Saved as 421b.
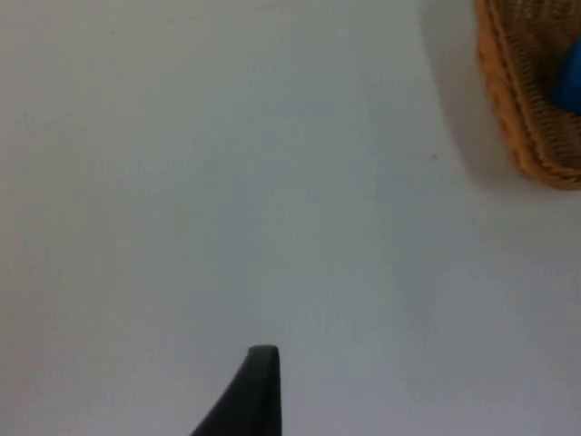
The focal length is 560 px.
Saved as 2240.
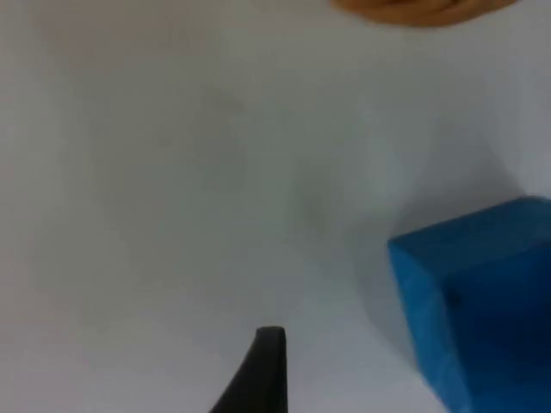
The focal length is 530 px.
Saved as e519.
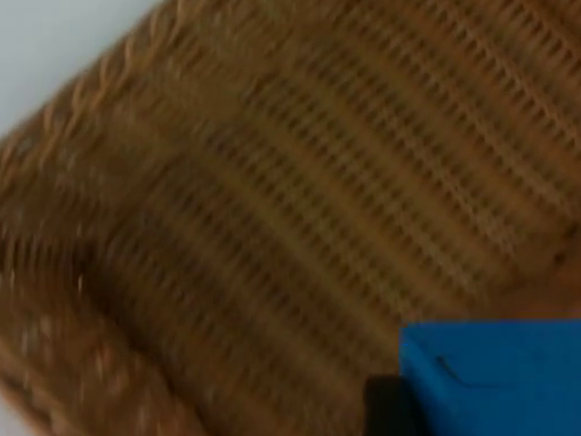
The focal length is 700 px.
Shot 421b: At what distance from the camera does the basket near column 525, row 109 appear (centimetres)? 40.5 cm
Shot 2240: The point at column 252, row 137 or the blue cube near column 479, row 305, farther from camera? the point at column 252, row 137
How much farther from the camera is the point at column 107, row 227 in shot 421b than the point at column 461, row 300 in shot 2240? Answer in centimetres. 27.1 cm
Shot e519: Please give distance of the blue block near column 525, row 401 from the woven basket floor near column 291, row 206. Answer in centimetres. 18.6 cm
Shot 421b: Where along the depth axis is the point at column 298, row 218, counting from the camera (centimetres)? 42.6 cm
